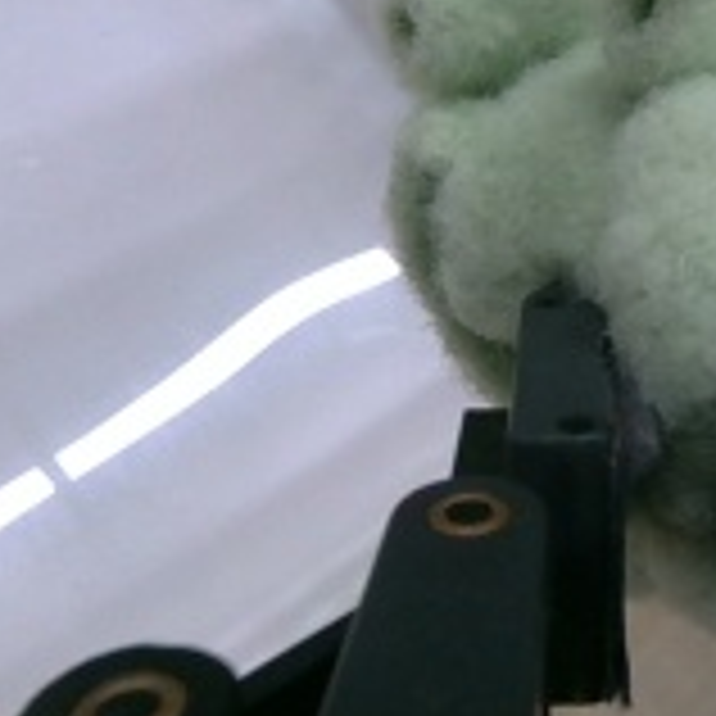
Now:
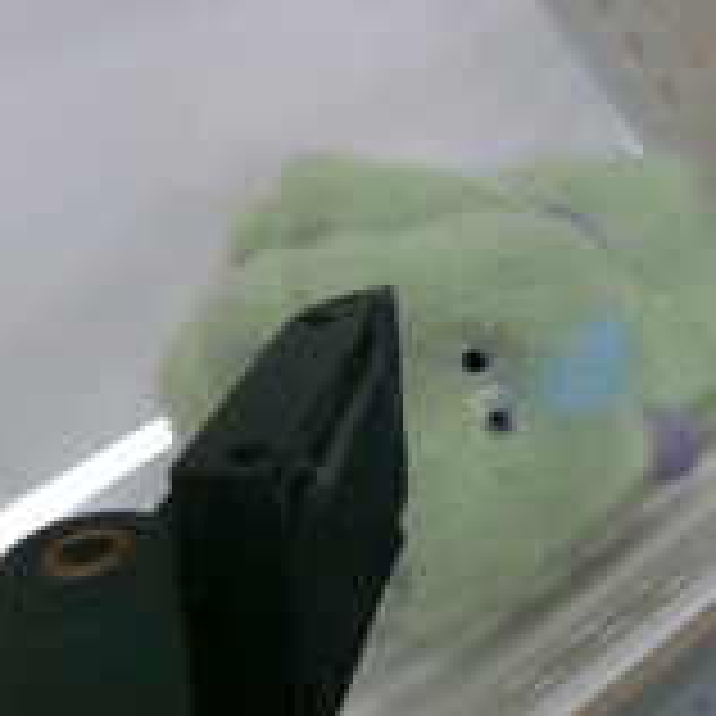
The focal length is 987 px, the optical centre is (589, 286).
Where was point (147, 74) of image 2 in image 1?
out of view
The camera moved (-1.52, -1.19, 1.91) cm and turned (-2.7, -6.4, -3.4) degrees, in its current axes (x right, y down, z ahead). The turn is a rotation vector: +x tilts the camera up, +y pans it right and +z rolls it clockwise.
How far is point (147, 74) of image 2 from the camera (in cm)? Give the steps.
Same point in image 1: out of view, so can't triangulate
Estimated depth ≈ 22.7 cm
